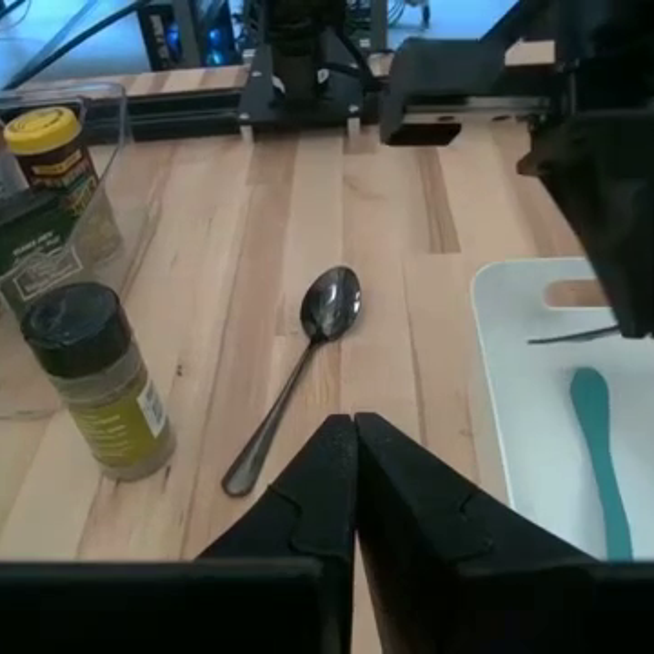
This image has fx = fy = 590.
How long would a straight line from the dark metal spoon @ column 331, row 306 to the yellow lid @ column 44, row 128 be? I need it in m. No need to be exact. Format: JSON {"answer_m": 0.23}
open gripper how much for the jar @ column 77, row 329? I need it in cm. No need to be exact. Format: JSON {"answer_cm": 4}
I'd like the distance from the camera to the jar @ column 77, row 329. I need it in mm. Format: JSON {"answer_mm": 259}
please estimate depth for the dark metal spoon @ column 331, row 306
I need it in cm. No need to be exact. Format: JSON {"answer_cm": 38}
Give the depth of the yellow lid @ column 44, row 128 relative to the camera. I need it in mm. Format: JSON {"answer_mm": 391}
